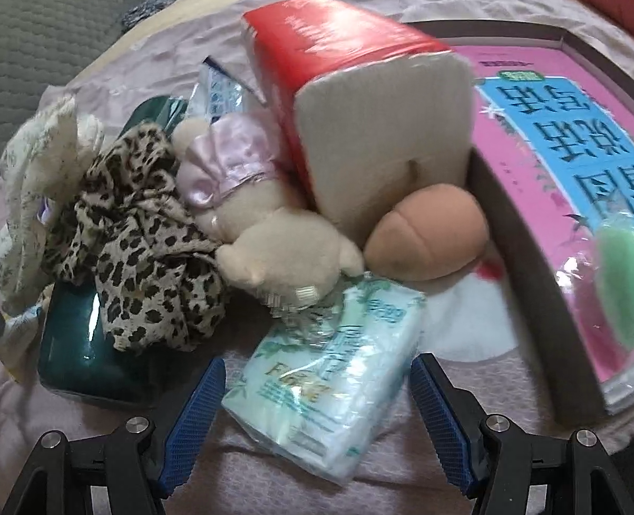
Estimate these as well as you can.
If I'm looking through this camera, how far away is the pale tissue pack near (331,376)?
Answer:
About 11 centimeters.
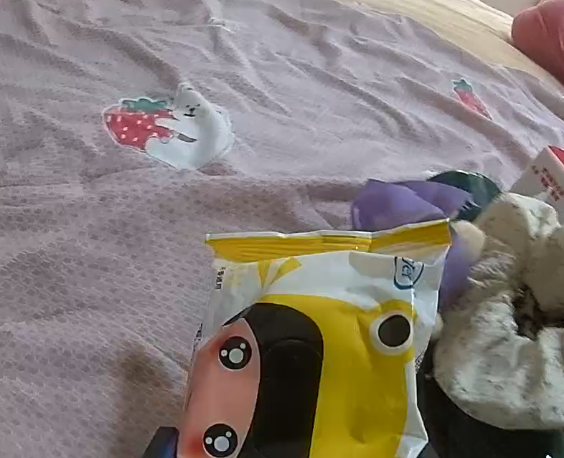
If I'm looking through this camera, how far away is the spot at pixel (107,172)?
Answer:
About 23 centimeters.
